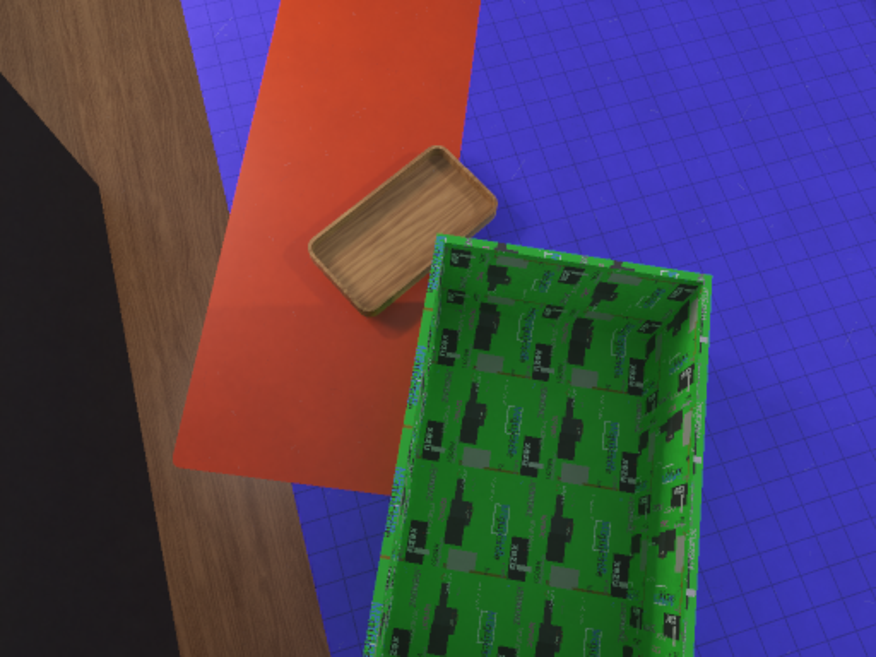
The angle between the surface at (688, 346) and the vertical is 0°.
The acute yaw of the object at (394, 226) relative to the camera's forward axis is 45°.
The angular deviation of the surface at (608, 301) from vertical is 0°.
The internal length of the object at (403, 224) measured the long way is 0.16 m.
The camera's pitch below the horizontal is 72°.
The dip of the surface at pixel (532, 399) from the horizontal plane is 0°.
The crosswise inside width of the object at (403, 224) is 0.08 m.
